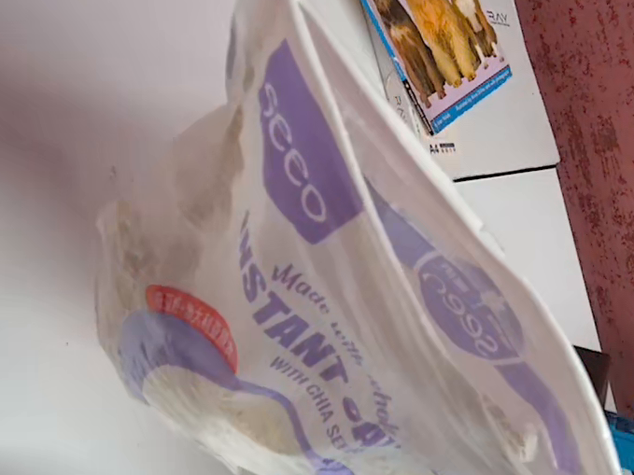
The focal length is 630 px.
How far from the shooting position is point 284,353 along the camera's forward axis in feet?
0.49

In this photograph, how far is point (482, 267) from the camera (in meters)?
0.11

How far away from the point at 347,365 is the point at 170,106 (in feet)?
1.01

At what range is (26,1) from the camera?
374 mm

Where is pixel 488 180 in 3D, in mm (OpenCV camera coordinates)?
(166, -51, 584)

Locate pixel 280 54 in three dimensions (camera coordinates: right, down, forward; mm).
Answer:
(-6, -31, 116)

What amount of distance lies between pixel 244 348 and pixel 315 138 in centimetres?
6.1

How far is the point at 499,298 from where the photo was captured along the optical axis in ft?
0.36

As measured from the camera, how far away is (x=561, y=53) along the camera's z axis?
0.72m

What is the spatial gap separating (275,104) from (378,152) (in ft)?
0.07

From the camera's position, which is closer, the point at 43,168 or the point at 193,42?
the point at 43,168

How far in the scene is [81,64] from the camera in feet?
1.26

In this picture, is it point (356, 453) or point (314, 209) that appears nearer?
point (314, 209)

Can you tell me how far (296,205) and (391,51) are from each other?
0.40 meters

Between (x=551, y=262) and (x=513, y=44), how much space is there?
8.89 inches

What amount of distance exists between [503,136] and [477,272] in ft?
1.71

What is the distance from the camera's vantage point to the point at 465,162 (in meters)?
0.55

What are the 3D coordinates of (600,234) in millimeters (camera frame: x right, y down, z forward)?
(334, -3, 698)

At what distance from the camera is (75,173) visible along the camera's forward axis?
367mm

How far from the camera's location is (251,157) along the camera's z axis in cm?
13.2

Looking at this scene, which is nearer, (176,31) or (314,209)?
(314,209)

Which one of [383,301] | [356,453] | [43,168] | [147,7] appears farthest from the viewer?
[147,7]

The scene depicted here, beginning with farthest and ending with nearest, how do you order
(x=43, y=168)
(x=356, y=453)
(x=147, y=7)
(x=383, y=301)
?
(x=147, y=7), (x=43, y=168), (x=356, y=453), (x=383, y=301)
